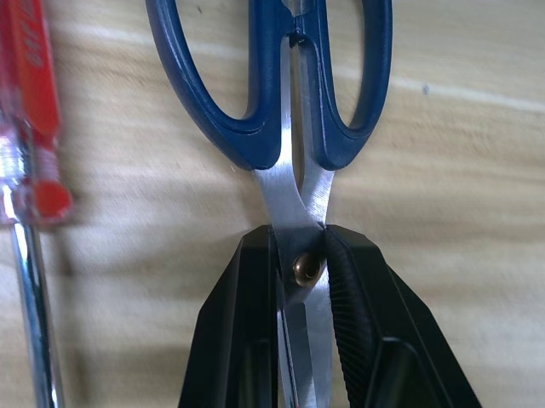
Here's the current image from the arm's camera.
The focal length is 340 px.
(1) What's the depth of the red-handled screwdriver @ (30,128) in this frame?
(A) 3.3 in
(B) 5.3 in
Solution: A
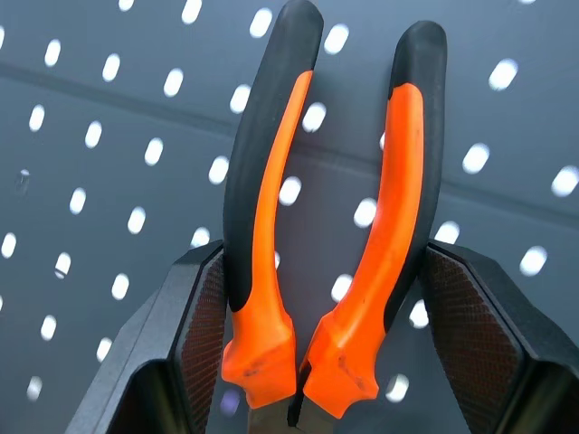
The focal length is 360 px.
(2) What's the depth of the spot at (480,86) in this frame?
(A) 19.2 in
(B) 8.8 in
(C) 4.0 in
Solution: C
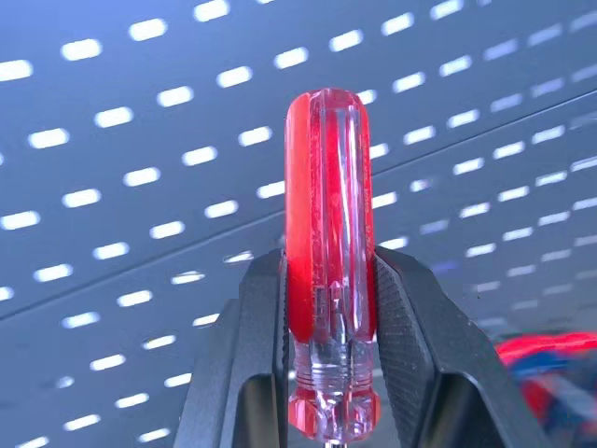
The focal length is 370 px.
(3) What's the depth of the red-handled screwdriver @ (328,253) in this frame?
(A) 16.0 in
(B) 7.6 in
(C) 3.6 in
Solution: C
